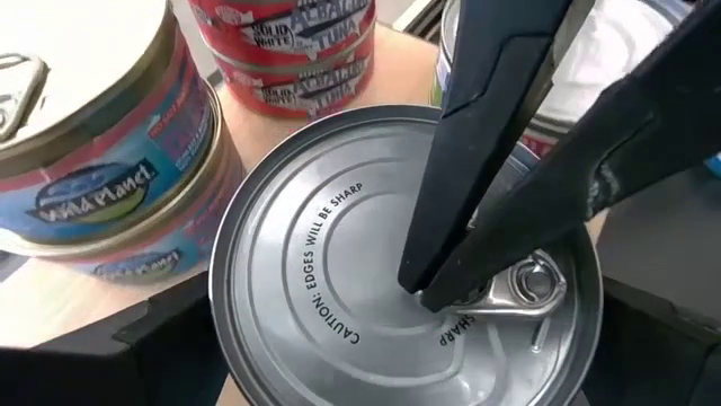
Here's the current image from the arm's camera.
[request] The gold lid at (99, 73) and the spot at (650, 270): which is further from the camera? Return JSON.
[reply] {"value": "spot at (650, 270)"}
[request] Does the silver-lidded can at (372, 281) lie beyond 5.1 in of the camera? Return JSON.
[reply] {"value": false}
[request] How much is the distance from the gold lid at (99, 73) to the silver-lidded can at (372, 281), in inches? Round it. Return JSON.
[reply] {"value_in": 3}
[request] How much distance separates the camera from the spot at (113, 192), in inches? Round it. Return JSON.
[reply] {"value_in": 4}
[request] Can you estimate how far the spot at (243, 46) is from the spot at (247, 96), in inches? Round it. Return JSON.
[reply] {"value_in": 1}
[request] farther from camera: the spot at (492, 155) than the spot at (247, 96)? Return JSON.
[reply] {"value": false}
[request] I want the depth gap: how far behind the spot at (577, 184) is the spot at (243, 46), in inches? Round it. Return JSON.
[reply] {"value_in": 3}
